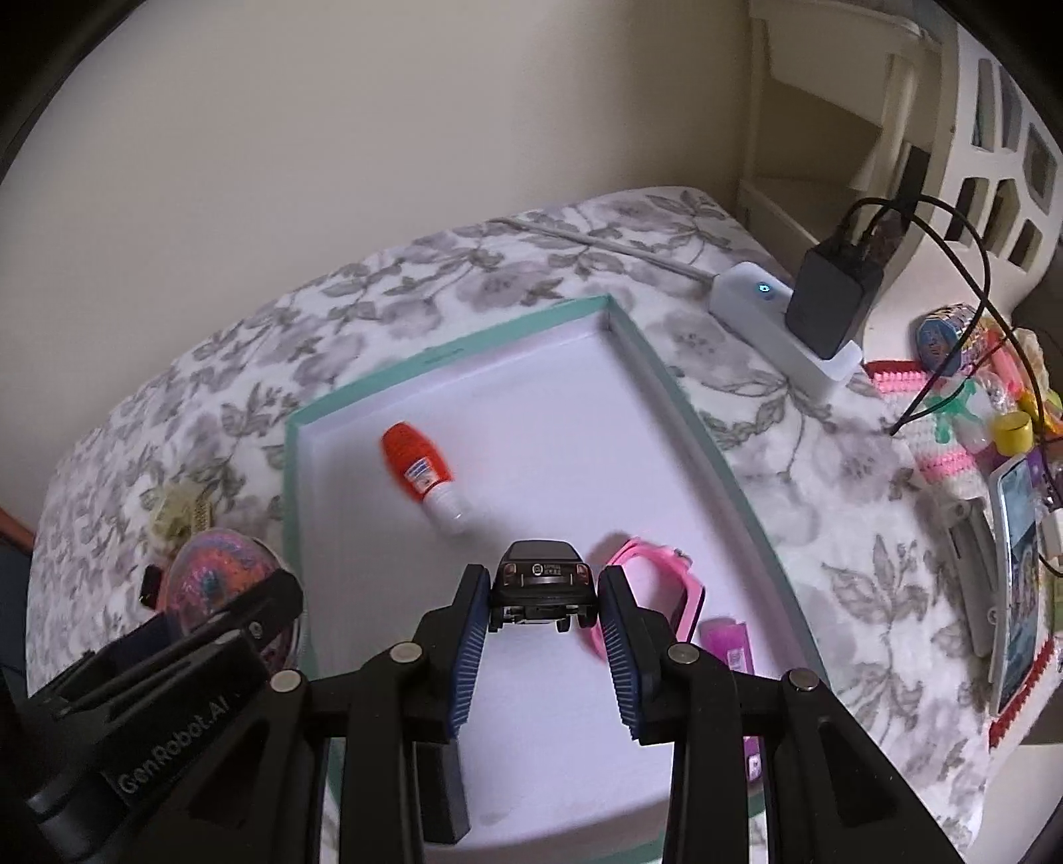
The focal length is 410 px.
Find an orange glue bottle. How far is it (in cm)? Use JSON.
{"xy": [415, 463], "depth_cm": 21.4}
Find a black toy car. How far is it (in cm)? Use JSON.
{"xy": [544, 580], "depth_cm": 11.6}
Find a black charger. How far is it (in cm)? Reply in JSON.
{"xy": [839, 283], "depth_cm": 15.9}
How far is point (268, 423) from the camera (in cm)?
28.0
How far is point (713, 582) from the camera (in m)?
0.185
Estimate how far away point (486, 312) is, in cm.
29.5
